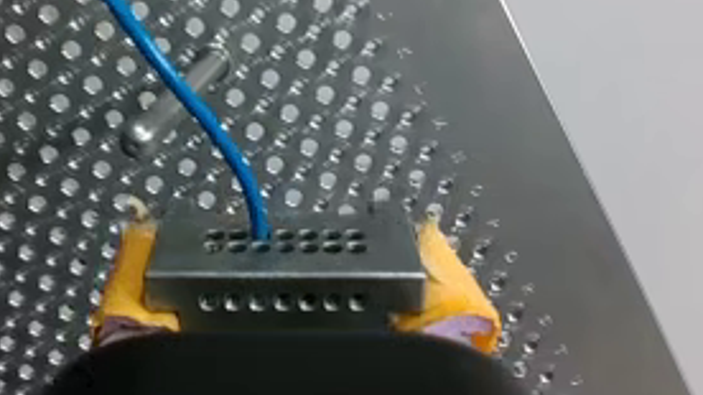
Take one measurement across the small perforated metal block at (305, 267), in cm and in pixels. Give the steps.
Real span ≈ 3.9 cm
Opposite edges: (151, 267), (421, 267)
Span in pixels = 421 - 151 = 270 px
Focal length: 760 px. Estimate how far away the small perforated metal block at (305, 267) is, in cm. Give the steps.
Distance from the camera = focal length × real span / span in pixels = 760 × 3.9 / 270 = 11.0 cm
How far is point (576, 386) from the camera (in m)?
0.407
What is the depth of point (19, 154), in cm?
39.7
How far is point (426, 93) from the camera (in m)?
0.372
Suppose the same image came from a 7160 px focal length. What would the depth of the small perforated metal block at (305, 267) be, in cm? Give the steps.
Distance from the camera = focal length × real span / span in pixels = 7160 × 3.9 / 270 = 103.4 cm
